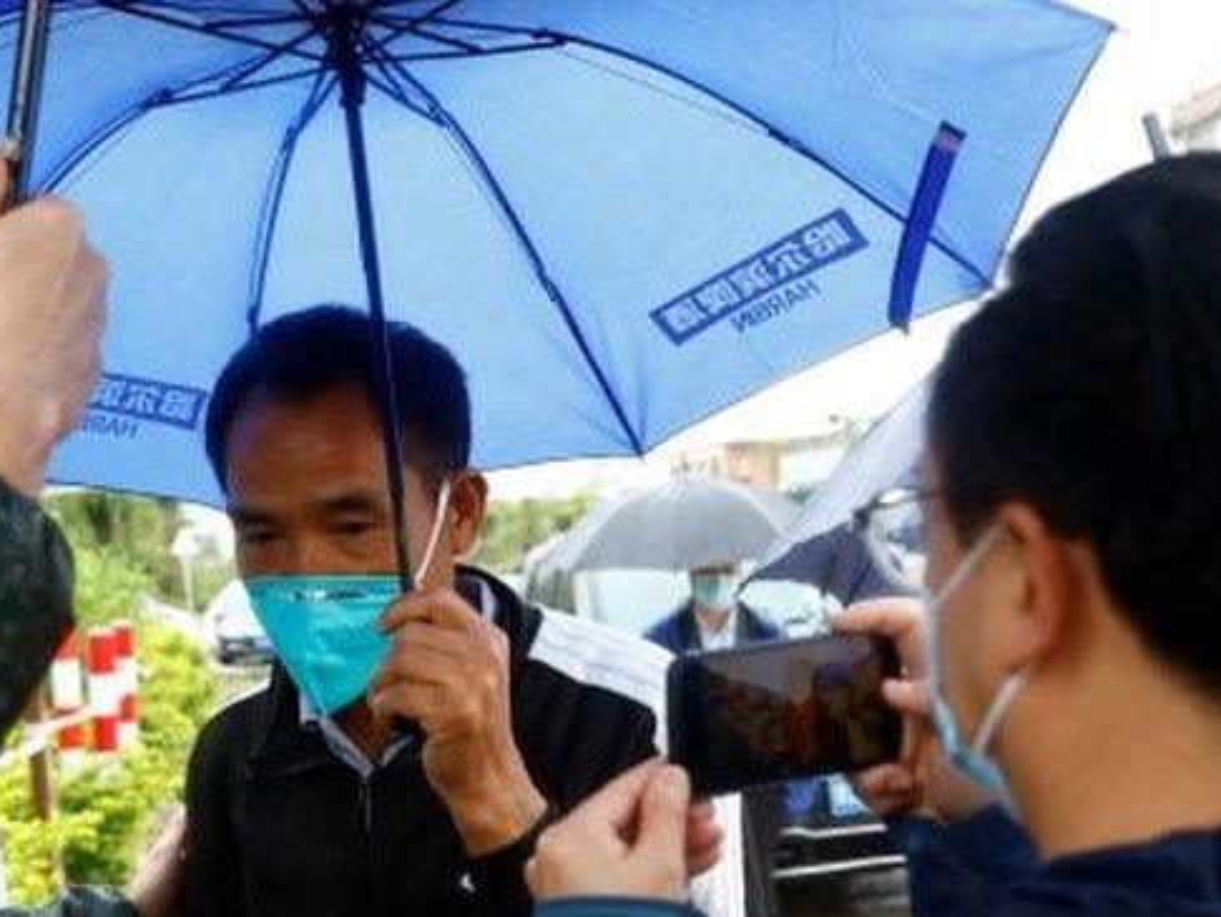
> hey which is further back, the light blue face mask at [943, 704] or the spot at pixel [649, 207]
spot at pixel [649, 207]
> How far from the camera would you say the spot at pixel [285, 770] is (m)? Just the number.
2.45
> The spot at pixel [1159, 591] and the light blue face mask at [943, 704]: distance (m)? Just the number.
0.18
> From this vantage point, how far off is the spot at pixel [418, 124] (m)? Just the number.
2.57
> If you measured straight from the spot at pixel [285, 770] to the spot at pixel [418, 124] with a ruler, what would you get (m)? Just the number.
0.59
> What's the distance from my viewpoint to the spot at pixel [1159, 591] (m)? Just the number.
1.40
